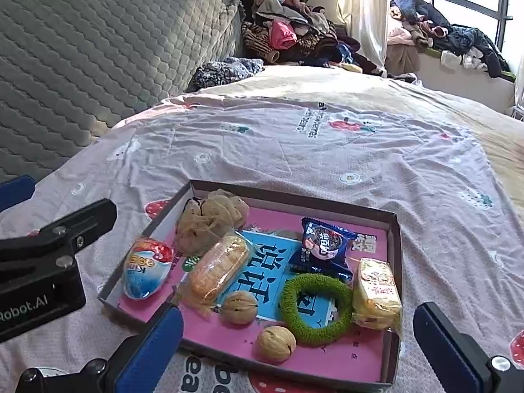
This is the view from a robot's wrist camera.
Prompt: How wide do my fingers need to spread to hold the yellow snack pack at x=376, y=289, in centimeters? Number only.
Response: 4.5

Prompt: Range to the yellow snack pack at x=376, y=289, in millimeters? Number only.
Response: 250

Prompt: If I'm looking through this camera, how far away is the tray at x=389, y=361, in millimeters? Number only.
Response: 221

